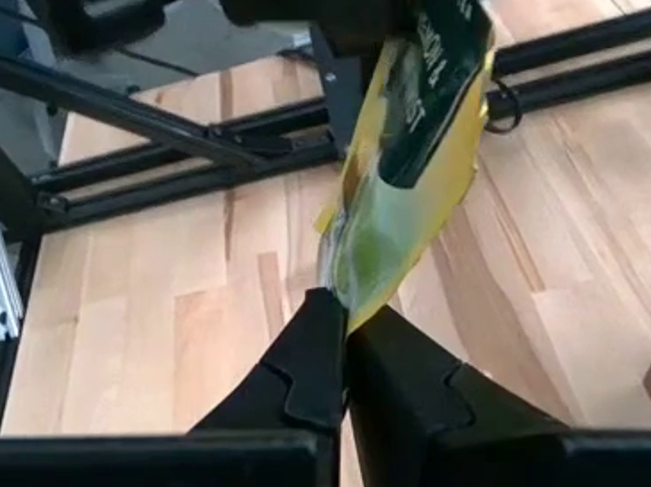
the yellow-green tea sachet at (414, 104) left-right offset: 1.0 centimeters to the right
